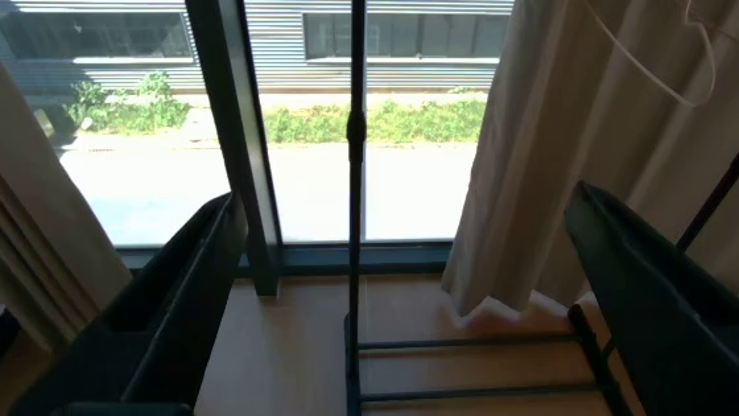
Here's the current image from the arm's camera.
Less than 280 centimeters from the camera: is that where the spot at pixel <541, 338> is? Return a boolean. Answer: true
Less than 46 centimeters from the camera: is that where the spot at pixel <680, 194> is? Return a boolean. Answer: false
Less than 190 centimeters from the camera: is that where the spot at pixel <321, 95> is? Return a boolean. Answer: true
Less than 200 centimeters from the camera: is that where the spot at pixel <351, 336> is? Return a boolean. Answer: true
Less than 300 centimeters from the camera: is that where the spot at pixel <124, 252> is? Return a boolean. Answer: true
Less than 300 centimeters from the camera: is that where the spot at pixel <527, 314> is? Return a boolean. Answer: true
